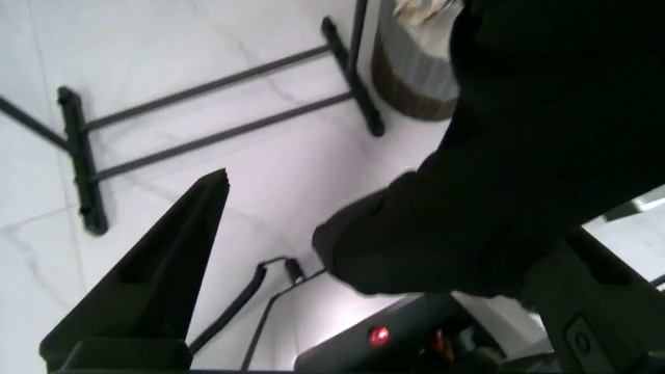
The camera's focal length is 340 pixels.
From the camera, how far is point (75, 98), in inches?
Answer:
I'd say 33.3 in.
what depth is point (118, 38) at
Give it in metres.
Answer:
Somewhere near 0.943 m.
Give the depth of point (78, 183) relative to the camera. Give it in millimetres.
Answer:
I'd say 752 mm.
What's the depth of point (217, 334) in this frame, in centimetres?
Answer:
About 70.6 cm.
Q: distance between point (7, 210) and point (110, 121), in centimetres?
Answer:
I'd say 30.0 cm.
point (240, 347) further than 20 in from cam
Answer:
Yes.
